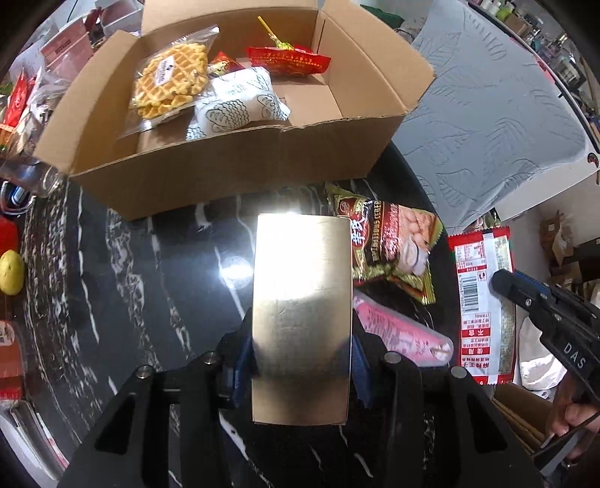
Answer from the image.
For this image, determine the depth of the black marble table at [150, 270]. Answer in cm. Use a full sentence. The z-distance from the camera to the black marble table at [150, 270] is 16.6 centimeters.
Depth of the open cardboard box at [240, 165] from the viewer, in cm? Use a full sentence. Relative to the camera, the open cardboard box at [240, 165] sits at a depth of 14.1 centimeters.
Is the shiny gold box at [302, 300] out past 6 centimeters from the camera? True or false? true
For this image, determine the depth of the pink packet at [401, 338]. Answer in cm. Use a full sentence. The pink packet at [401, 338] has a depth from the camera of 16.7 centimeters.
